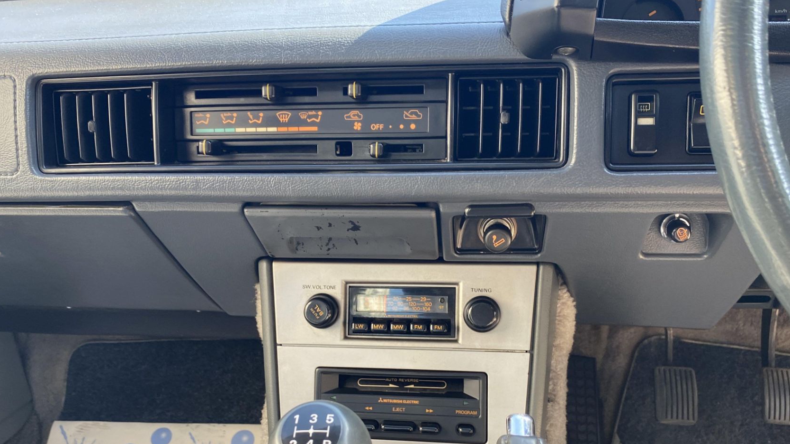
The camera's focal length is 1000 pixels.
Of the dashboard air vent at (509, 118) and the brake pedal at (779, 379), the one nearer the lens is the dashboard air vent.
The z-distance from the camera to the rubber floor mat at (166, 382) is 52.9 in.
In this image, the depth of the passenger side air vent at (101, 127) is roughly 34.6 in.
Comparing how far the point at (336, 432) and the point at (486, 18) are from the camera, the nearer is the point at (336, 432).
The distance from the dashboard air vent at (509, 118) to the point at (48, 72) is 15.7 in.
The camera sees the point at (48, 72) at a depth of 34.0 in.
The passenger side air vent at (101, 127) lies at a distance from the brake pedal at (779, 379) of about 34.2 in.
